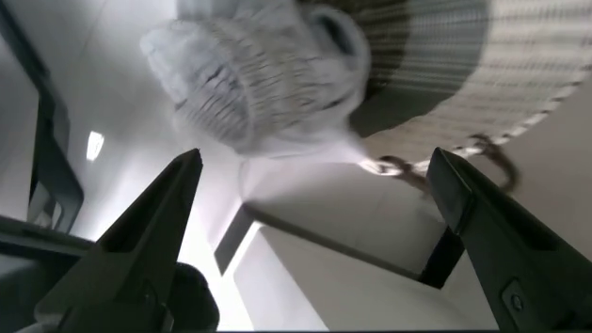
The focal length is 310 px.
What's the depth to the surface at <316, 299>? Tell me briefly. Along the camera's viewing axis, the surface at <316, 299> is 499 mm out.
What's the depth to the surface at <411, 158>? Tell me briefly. Along the camera's viewing axis, the surface at <411, 158> is 340 mm out.
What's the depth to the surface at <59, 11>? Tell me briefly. Along the camera's viewing axis, the surface at <59, 11> is 492 mm out.
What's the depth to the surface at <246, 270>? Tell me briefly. Along the camera's viewing axis, the surface at <246, 270> is 640 mm out.
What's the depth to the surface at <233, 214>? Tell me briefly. Along the camera's viewing axis, the surface at <233, 214> is 743 mm out.
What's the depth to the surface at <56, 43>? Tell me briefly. Along the camera's viewing axis, the surface at <56, 43> is 502 mm out.
